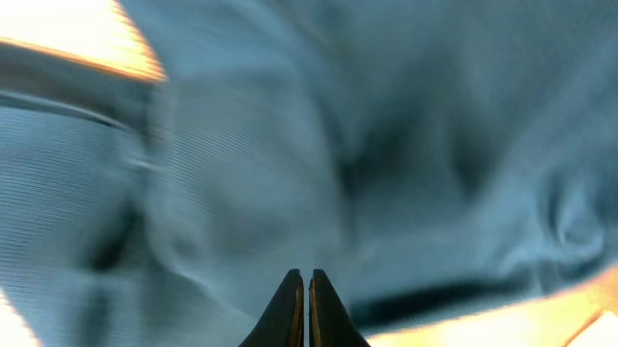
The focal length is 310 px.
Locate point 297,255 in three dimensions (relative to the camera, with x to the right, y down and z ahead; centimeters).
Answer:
(-0.8, 5.3, 20.1)

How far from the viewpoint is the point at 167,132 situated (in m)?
0.162

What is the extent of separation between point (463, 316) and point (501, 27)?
0.802 ft

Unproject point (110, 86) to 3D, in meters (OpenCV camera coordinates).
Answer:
(-0.097, -0.043, 0.152)

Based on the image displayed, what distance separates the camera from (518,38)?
0.179m

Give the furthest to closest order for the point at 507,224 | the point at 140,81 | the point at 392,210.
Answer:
the point at 507,224
the point at 392,210
the point at 140,81

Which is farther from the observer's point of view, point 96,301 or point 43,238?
point 96,301

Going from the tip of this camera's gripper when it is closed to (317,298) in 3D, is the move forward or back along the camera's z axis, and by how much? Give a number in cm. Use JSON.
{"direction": "back", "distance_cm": 2.2}

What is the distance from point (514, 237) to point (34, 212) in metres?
0.329

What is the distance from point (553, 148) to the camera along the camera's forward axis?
219 millimetres

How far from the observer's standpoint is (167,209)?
173 millimetres

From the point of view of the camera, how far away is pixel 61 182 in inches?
6.28

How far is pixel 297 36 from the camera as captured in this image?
0.158m

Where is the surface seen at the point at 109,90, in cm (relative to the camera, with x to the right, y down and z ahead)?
(-9.8, -4.1, 15.2)

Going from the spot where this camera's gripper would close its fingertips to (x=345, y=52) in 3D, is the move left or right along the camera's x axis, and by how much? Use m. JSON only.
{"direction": "right", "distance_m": 0.020}

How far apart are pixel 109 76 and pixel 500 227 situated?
0.930ft

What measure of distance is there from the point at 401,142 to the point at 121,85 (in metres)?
0.160

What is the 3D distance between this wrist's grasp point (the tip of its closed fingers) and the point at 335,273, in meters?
0.135

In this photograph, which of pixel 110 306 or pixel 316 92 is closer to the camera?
pixel 316 92

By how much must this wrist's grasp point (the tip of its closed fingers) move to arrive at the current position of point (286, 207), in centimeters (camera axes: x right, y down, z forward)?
(-1.3, -1.4, 9.1)

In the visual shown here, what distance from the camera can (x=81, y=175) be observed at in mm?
161

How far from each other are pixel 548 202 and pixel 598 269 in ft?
0.409

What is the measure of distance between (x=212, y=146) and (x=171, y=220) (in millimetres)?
49

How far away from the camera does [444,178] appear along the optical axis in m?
0.216

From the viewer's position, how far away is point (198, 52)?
5.97 inches

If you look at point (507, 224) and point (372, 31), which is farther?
point (507, 224)

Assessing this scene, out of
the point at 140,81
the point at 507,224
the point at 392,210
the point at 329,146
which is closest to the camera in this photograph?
the point at 140,81
